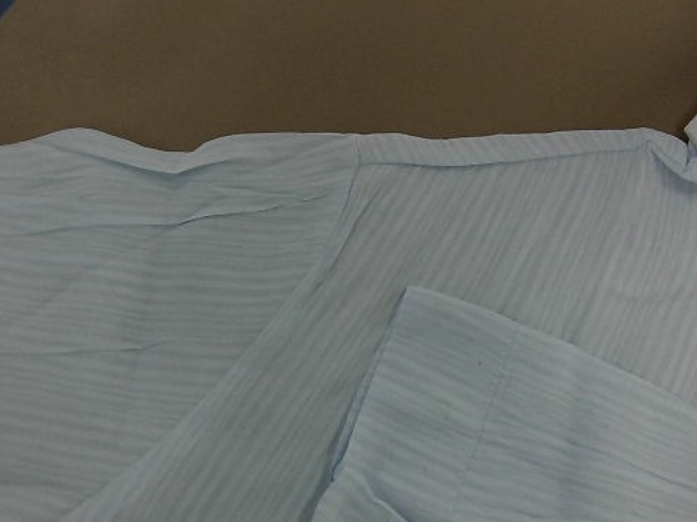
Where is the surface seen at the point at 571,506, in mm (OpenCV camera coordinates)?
(86, 95, 251)

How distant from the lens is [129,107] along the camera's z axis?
0.32 meters

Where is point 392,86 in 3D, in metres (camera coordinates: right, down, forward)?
(0.022, -0.086, 0.326)

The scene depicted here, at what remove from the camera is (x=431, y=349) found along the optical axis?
0.28 metres

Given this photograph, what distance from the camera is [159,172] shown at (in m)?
0.31

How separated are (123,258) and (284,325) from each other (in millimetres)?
78

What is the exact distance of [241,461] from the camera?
0.26 meters

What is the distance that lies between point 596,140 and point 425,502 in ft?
0.60

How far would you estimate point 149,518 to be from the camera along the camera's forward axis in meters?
0.25

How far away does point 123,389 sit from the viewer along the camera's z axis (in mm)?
274

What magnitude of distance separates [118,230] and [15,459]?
103mm

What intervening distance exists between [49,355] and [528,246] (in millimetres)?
210

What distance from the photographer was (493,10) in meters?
0.34

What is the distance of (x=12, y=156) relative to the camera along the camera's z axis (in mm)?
315

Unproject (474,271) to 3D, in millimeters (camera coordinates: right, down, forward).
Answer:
(55, 4, 289)

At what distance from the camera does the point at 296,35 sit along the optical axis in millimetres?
338

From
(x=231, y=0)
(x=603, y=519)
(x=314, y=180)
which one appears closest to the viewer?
(x=603, y=519)

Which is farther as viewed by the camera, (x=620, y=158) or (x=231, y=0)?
(x=231, y=0)

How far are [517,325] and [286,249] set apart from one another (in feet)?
0.35

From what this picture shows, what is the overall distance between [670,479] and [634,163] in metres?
0.14

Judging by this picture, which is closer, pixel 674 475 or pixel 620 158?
pixel 674 475

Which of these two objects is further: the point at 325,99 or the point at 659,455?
the point at 325,99

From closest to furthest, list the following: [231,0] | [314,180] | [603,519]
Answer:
[603,519], [314,180], [231,0]
